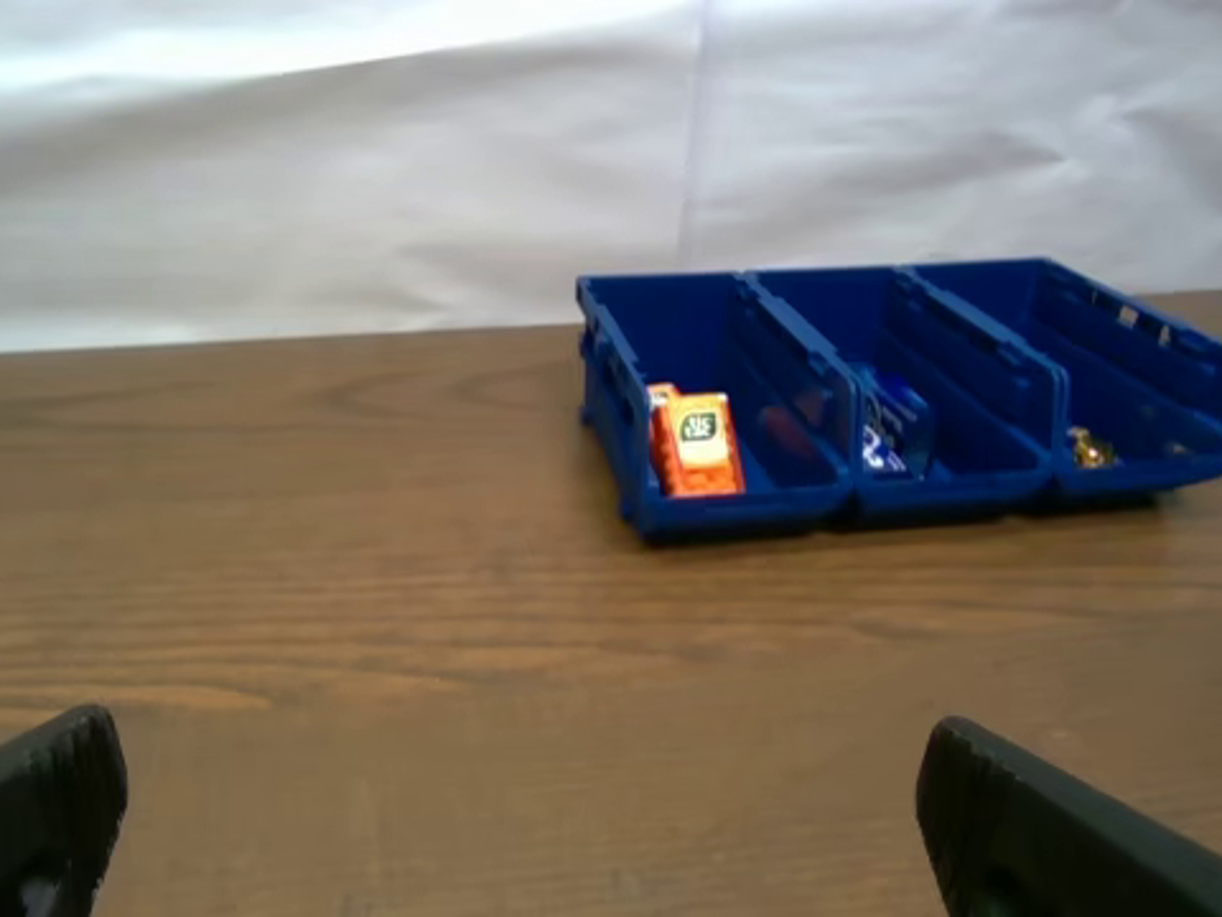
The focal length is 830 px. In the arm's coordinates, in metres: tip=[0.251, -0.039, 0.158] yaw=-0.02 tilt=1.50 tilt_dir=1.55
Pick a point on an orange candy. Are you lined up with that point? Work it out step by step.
Orange candy: pixel (696, 439)
Where the gripper would land, going straight down: below the picture
Offset right in the picture ≈ 0.074 m
Offset up in the picture ≈ 0.290 m
Picture right, in the arm's axes = (cos(yaw), sin(yaw)) = (cos(-0.02), sin(-0.02)) = (1.000, -0.020)
Picture up, in the arm's axes = (-sin(yaw), cos(yaw)) = (0.020, 1.000)
Move = offset right * picture right + offset up * picture up = 0.074 * (1.000, -0.020) + 0.290 * (0.020, 1.000) = (0.080, 0.289) m
Goal = tip + move = (0.251, -0.039) + (0.080, 0.289) = (0.331, 0.250) m
Distance to move = sqrt(0.080^2 + 0.289^2) = 0.300 m
Lined up (within 0.02 m)? 0.300 >= 0.02, so no
